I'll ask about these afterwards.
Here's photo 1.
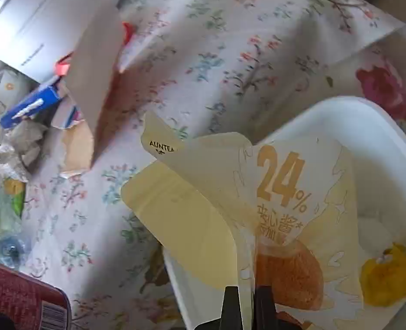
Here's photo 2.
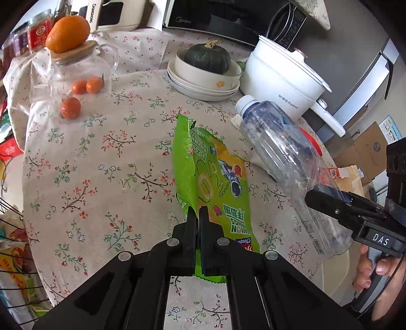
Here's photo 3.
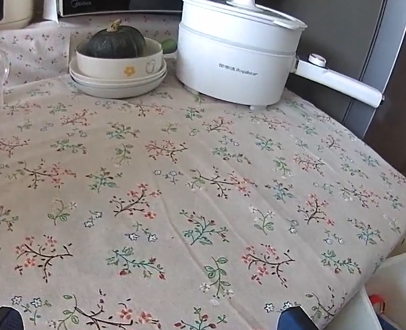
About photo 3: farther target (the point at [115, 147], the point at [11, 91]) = point at [11, 91]
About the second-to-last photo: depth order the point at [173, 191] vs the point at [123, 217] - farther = point at [173, 191]
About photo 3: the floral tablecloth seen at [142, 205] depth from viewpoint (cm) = 31.4
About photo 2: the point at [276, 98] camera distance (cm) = 30.9
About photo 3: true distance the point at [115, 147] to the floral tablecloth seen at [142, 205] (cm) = 11.1
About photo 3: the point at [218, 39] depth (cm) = 47.6
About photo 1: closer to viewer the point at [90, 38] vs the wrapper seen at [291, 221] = wrapper seen at [291, 221]
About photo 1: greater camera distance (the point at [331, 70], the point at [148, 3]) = point at [148, 3]
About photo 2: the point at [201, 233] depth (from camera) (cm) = 8.5
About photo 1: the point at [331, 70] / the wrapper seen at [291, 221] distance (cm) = 19.4
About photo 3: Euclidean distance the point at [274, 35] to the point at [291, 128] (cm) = 16.8
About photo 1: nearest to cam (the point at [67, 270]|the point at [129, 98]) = point at [67, 270]
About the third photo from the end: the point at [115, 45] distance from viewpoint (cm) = 25.8
